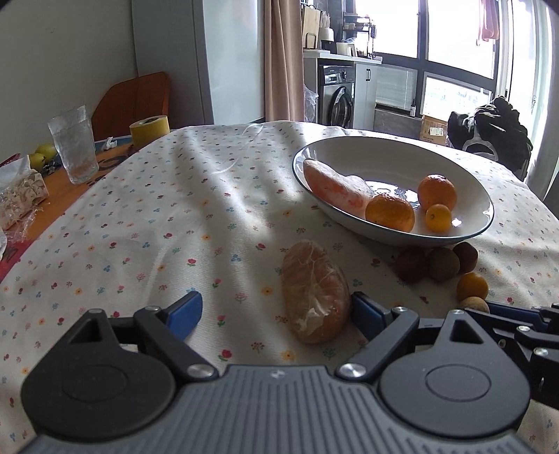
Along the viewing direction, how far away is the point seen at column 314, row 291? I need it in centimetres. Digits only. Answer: 13.9
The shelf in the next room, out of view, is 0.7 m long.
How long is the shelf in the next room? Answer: 0.7 m
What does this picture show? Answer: A black gripper reaches over a table with a pale cloth toward a pinkish-orange oval item, with a bowl and several small round items nearby.
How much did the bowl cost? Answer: I can't tell its price from the photo.
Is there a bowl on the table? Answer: Yes, there is.
